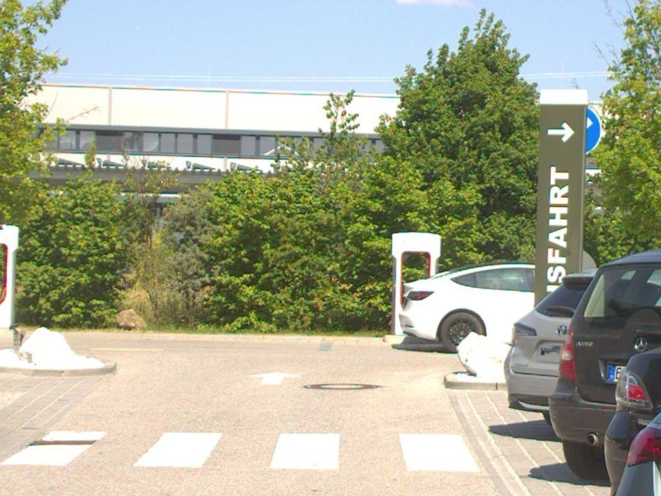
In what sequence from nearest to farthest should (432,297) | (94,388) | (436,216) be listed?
(94,388), (432,297), (436,216)

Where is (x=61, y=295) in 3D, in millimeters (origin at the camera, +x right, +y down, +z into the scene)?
(-4722, 829, 41795)

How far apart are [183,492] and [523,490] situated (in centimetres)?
219

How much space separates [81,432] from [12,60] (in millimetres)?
8175

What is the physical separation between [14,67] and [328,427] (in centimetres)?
861

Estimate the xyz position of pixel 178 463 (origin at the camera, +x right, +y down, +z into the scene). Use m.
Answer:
(-1.10, 1.55, 17.24)

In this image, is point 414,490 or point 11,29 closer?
point 414,490

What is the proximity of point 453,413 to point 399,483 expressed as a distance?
5.68 meters

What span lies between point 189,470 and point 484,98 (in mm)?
28398

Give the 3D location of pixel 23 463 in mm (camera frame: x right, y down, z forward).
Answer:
(-2249, 1563, 17425)

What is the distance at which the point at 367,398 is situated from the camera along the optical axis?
23.0 meters

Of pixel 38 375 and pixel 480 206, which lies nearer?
pixel 38 375

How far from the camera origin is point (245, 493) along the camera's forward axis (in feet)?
49.7

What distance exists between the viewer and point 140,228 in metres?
41.6

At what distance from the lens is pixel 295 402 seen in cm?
2258

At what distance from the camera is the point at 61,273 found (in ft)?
137

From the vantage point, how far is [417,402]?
2251 cm

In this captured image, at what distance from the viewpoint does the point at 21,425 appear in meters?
20.5

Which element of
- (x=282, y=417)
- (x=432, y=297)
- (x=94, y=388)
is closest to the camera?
(x=282, y=417)

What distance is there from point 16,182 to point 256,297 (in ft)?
47.8

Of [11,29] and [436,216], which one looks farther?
[436,216]

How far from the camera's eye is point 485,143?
44115mm

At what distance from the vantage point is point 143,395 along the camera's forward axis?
76.3ft
